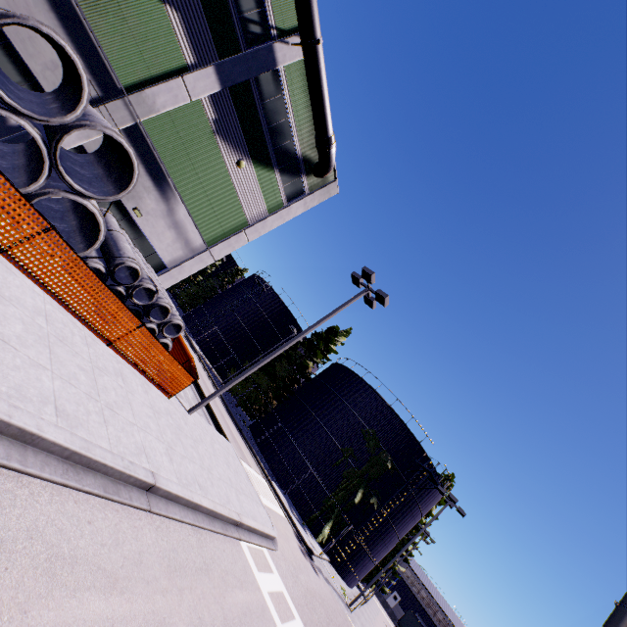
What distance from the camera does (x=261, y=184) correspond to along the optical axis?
18.9 m

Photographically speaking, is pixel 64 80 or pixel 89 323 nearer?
pixel 89 323

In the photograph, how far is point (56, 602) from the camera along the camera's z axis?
3.39 meters

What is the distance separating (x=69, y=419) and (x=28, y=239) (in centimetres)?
406

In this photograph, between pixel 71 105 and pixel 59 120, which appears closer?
pixel 59 120

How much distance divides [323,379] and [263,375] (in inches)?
285

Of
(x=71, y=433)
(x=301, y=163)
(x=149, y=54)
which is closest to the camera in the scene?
(x=71, y=433)

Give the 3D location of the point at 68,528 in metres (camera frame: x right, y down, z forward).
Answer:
(-3.23, 2.83, 4.13)

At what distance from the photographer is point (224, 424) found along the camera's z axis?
2119cm

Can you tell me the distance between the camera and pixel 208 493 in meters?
8.99

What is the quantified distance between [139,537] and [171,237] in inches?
605

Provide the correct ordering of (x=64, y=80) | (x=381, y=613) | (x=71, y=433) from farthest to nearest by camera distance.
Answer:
1. (x=381, y=613)
2. (x=64, y=80)
3. (x=71, y=433)

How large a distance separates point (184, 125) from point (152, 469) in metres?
15.1

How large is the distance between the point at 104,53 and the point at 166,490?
15.4 meters

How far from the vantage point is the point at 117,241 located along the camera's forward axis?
1209cm

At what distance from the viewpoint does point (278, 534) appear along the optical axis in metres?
15.5

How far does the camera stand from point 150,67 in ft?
43.0

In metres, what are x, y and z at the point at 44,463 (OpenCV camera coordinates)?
(-3.72, 2.08, 4.34)

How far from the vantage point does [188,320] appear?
42.6m

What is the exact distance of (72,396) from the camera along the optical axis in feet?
18.4

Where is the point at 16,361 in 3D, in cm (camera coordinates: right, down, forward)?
(-455, 73, 480)

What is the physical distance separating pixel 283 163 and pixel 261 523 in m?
18.7

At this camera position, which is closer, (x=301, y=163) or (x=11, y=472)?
(x=11, y=472)
